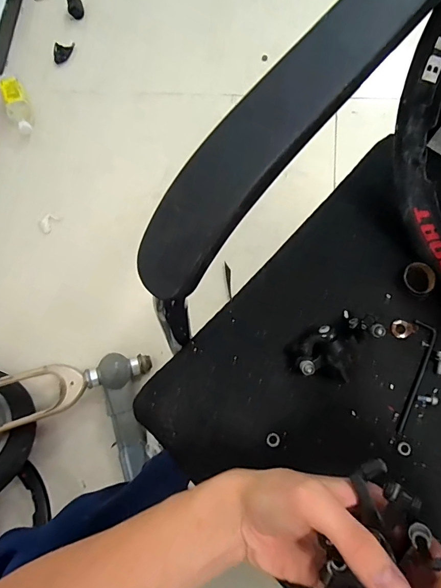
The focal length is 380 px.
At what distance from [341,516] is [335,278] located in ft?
0.782

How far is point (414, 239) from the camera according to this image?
38.0 cm

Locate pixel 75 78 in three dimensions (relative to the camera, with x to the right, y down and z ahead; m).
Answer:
(-0.402, -0.598, 1.057)

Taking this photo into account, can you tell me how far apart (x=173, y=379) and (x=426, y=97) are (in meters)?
0.332

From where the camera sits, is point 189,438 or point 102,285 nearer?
point 189,438

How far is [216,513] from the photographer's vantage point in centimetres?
26.0

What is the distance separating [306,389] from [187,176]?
0.785 ft

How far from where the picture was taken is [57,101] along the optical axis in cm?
105.2

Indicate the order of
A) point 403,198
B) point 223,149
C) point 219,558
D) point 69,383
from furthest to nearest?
point 69,383, point 403,198, point 219,558, point 223,149

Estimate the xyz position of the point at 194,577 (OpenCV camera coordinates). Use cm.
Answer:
(-1.7, 18.4, 24.9)

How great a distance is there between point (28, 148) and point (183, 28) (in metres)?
0.538

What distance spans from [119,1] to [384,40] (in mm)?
1218

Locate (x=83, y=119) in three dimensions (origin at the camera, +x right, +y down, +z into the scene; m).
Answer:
(-0.374, -0.476, 1.045)

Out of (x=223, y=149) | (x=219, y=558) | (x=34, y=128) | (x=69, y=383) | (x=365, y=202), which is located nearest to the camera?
(x=223, y=149)

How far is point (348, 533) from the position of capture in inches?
7.85

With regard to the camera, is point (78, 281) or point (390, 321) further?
point (78, 281)

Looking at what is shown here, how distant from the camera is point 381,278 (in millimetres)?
390

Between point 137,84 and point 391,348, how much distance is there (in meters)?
0.998

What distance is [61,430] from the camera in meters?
0.833

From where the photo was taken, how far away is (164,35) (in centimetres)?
105.5

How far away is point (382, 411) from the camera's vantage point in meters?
0.360

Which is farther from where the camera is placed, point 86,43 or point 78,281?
point 86,43

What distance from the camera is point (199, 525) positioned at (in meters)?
0.259
